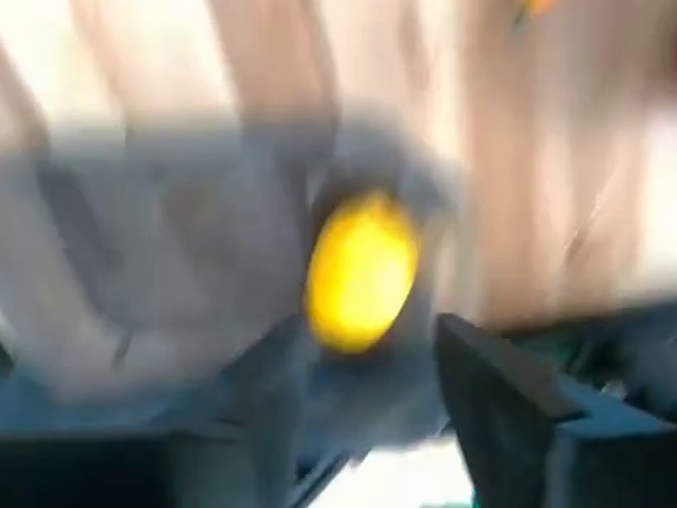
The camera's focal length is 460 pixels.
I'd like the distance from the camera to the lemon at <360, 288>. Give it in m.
Approximately 0.187 m.
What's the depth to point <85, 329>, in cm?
Somewhere near 26.5 cm.
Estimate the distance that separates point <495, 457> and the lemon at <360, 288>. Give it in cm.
Somewhere around 11.4 cm.
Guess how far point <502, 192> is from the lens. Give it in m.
I'd say 0.231 m.
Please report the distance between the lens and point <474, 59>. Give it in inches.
Roughly 7.8 in.
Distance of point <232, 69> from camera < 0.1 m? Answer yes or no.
No
